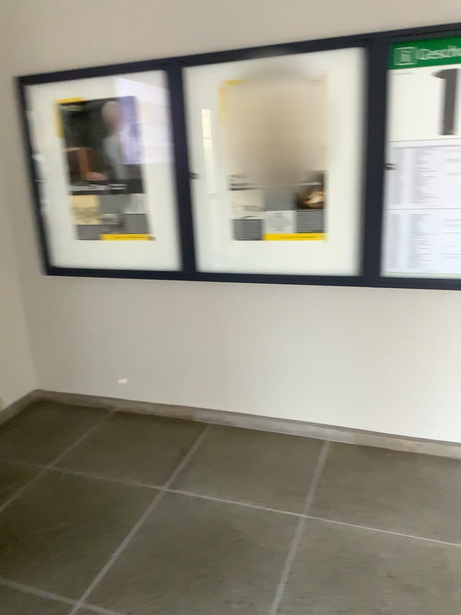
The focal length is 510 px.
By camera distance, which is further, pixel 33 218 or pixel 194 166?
pixel 33 218

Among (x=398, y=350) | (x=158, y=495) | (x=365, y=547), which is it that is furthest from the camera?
(x=398, y=350)

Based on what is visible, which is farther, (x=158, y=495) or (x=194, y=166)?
(x=194, y=166)

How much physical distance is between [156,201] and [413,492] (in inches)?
77.2

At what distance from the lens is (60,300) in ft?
10.9

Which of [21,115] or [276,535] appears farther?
[21,115]

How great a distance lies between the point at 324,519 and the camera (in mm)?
2199

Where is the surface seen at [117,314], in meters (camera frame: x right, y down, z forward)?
(-0.69, 0.09, 3.16)

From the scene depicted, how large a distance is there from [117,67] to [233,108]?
2.28 feet

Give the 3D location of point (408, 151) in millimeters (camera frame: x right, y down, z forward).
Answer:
(807, -674, 2314)

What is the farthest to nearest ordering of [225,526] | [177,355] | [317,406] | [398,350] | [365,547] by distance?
1. [177,355]
2. [317,406]
3. [398,350]
4. [225,526]
5. [365,547]

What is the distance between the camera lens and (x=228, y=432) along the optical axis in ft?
9.62

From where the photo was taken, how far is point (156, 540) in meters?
2.12

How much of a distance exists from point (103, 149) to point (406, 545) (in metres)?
2.44

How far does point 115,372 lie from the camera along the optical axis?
327 cm

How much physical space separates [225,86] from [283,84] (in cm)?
29

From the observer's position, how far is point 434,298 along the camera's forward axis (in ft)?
8.14

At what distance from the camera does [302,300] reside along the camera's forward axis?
2727mm

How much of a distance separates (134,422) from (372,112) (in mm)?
2138

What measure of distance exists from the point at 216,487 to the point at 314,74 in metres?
2.00

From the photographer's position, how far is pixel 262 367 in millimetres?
2904

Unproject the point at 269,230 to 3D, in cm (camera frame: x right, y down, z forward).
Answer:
(20, -36, 266)

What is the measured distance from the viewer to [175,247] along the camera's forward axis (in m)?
2.86
